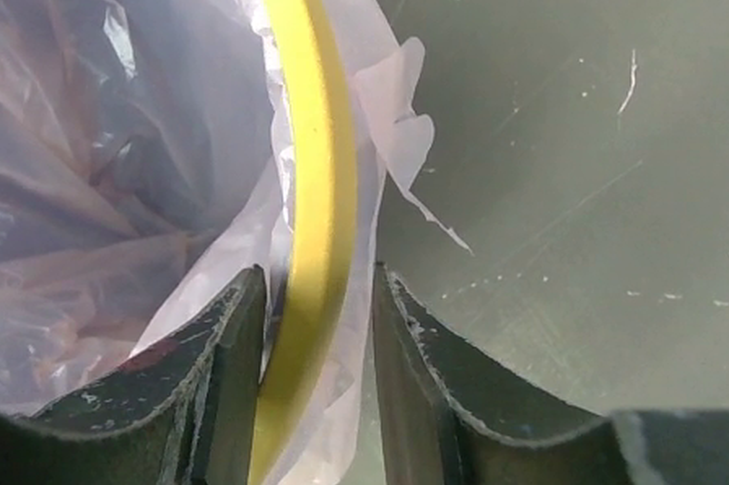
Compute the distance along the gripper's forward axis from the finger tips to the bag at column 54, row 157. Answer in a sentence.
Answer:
In the gripper's forward direction, the gap from the tips to the bag measures 125 mm.
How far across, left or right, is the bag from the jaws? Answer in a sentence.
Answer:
The lateral offset of the bag from the gripper fingertips is 127 mm left.
